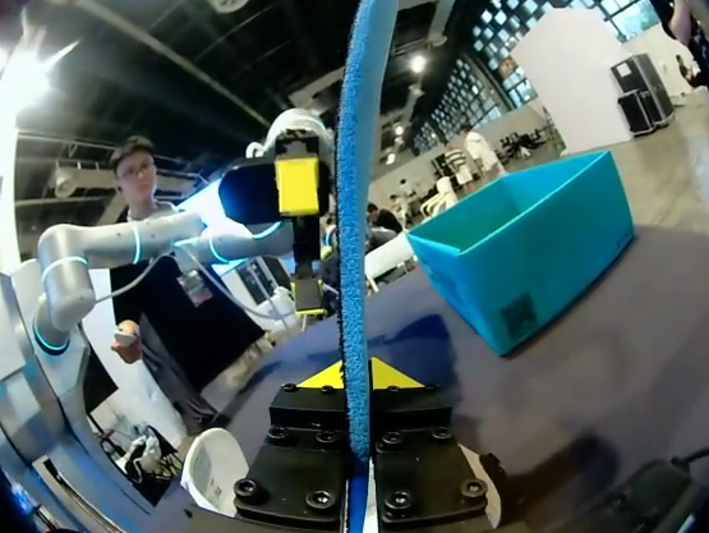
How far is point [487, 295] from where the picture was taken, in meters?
About 0.26 m
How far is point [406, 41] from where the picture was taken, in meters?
About 4.83 m
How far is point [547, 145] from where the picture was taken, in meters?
About 5.02 m
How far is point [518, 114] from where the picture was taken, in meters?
About 5.20 m
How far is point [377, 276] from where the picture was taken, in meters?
About 1.71 m
